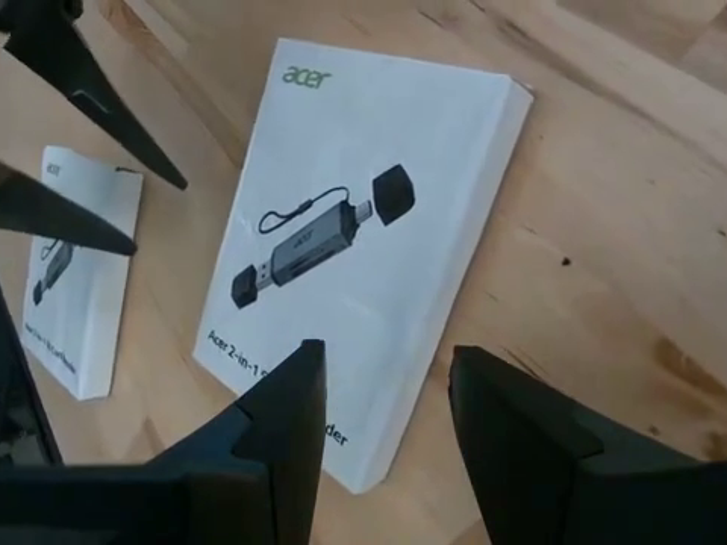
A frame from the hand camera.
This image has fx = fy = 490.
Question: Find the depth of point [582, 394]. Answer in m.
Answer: 0.115

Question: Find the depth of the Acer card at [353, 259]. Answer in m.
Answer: 0.133

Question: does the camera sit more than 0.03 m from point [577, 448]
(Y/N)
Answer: Y

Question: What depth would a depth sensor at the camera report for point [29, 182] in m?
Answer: 0.155

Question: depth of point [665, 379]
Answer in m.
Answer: 0.105

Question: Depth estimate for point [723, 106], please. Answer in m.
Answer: 0.101

